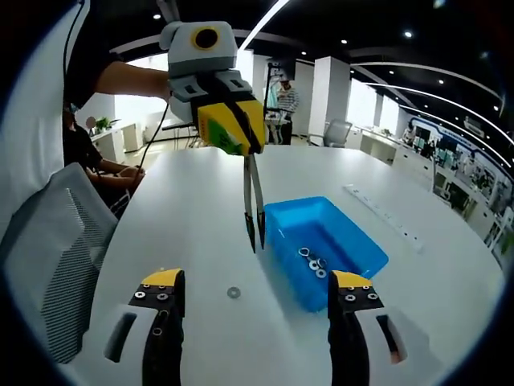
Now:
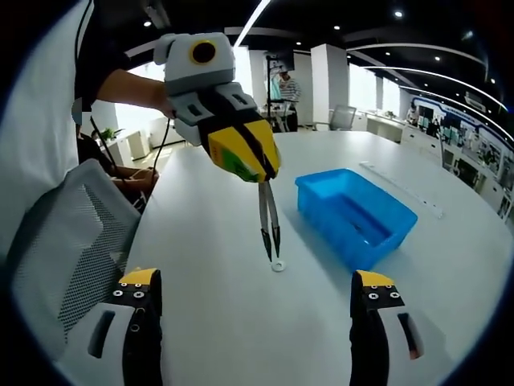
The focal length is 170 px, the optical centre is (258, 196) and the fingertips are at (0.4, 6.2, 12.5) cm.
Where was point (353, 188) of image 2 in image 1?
[327, 218]
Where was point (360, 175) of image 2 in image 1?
[334, 205]
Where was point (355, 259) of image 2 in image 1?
[311, 297]
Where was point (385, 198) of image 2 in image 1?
[358, 233]
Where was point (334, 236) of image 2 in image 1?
[294, 271]
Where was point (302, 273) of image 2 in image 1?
[257, 303]
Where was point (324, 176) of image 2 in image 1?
[297, 204]
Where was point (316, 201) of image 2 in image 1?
[281, 232]
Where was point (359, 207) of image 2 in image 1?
[331, 239]
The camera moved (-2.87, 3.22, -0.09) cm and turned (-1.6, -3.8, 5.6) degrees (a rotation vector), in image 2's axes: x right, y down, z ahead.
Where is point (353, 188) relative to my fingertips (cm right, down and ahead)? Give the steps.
Same point in image 1: (327, 218)
Lens distortion: too large to triangulate
Estimated depth ≈ 27.2 cm
Right of the camera ≈ 17.3 cm
Down from the camera ≈ -1.5 cm
Offset = (right, down, depth) − fingertips = (17.3, -1.5, 27.2) − (0.4, 6.2, 12.5) = (16.9, -7.7, 14.7) cm
Between the fingers? no
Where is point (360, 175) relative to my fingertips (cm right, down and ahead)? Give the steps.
Same point in image 1: (334, 205)
Lens distortion: too large to triangulate
Estimated depth ≈ 25.5 cm
Right of the camera ≈ 17.7 cm
Down from the camera ≈ -3.7 cm
Offset = (right, down, depth) − fingertips = (17.7, -3.7, 25.5) − (0.4, 6.2, 12.5) = (17.3, -9.9, 13.0) cm
Between the fingers? no
